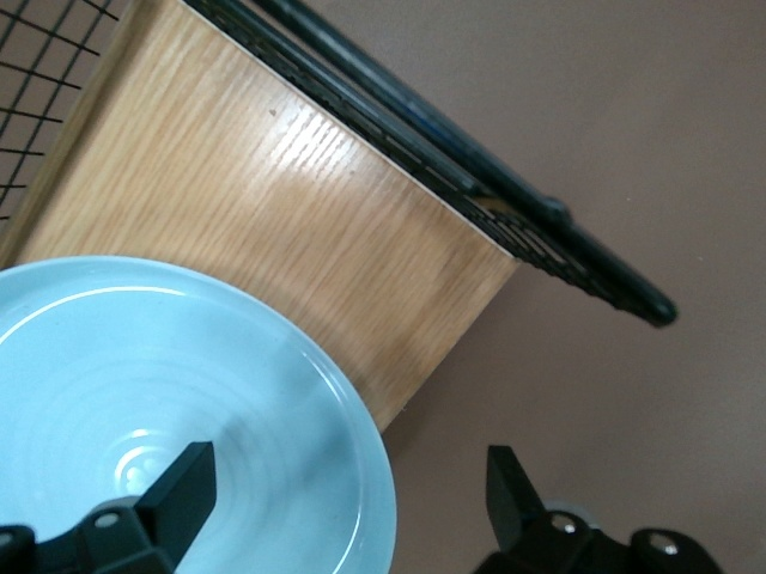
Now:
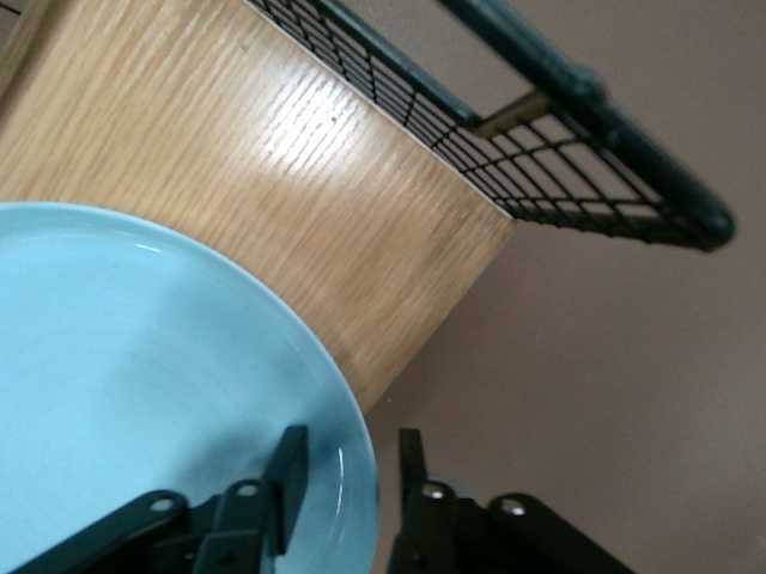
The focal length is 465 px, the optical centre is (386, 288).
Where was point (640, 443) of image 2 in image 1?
[646, 449]
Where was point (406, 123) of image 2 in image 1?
[416, 175]
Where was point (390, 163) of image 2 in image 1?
[403, 210]
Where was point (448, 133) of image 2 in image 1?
[453, 193]
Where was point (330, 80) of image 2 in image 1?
[349, 139]
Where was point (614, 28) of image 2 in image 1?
[615, 54]
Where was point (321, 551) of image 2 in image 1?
[344, 556]
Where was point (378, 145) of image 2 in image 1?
[392, 194]
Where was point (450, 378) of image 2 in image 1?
[461, 388]
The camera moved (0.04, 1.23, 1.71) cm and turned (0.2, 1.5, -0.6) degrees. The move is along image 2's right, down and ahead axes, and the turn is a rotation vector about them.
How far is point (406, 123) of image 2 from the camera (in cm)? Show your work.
In image 1: (416, 175)
Lens distortion: small
With the camera's turn undone = (416, 175) rotated by (-0.2, -1.5, 0.6) degrees = (405, 177)
Shift in y = 177 - 123 = 54 px
Pixels from centre = 177 - 288 = -111 px
Depth = (focal length × move down - pixels from centre × move ahead) / shift = (465 × 1.23 - (-111) × 1.71) / 54 = (571.95 - (-189.81)) / 54 = 761.76 / 54 = 14.1 cm
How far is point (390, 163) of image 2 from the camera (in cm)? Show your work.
In image 1: (403, 210)
Lens distortion: small
With the camera's turn undone = (403, 210) rotated by (-0.2, -1.5, 0.6) degrees = (392, 212)
Shift in y = 212 - 163 = 49 px
Pixels from centre = 212 - 288 = -76 px
Depth = (focal length × move down - pixels from centre × move ahead) / shift = (465 × 1.23 - (-76) × 1.71) / 49 = (571.95 - (-129.96)) / 49 = 701.91 / 49 = 14.3 cm
